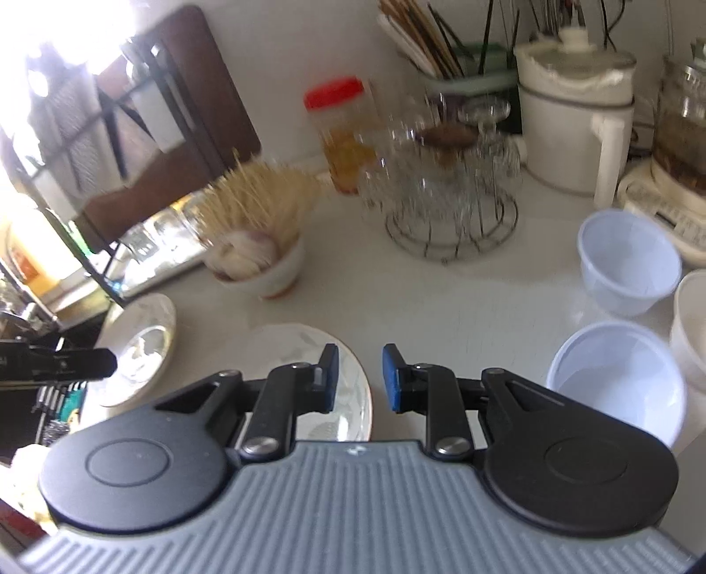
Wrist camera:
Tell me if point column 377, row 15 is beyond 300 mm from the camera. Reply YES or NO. YES
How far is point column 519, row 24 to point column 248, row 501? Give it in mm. 641 mm
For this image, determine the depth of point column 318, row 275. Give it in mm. 389 mm
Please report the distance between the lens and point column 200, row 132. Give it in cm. 39.3 cm
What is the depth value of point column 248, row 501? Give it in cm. 4.0 cm
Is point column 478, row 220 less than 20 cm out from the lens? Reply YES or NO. NO
